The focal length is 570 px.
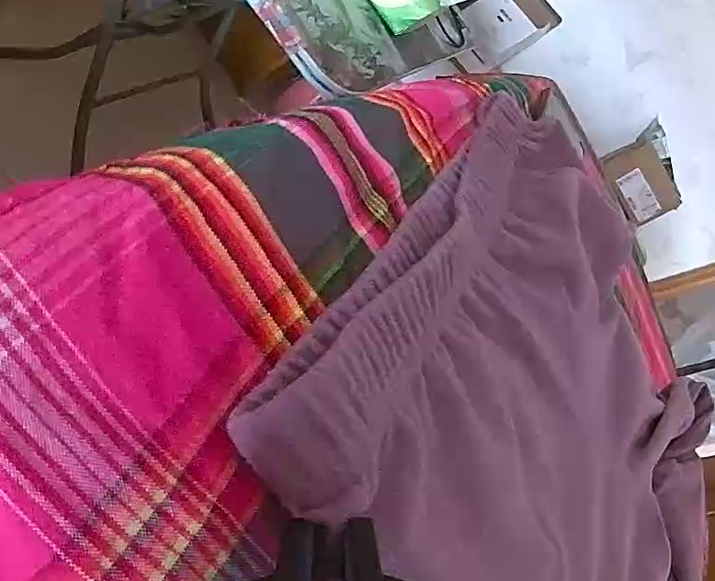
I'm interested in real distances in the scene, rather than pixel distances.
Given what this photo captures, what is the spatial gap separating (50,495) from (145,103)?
1105 mm

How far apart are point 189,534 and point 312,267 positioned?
0.09 metres

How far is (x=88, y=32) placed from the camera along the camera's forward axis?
753mm

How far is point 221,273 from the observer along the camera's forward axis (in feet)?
0.46

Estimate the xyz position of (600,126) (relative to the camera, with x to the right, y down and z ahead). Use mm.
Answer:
(695, -495, 1477)

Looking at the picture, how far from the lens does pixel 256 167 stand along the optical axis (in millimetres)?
165

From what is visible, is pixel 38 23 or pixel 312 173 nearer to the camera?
pixel 312 173

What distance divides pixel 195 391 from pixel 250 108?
127.0 centimetres

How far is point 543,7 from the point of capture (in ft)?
4.59

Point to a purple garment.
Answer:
(505, 404)

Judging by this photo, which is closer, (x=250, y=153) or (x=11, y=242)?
(x=11, y=242)

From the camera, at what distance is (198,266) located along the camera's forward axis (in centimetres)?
13.6

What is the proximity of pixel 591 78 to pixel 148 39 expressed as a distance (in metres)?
1.17

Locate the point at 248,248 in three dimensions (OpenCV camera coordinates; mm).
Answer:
(-29, -12, 151)

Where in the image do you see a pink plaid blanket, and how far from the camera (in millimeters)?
[45,367], 98 millimeters

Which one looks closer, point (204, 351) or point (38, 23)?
point (204, 351)

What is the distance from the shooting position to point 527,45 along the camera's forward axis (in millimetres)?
1464

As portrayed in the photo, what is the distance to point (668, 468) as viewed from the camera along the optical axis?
15.30 inches

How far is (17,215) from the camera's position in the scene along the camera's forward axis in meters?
0.11
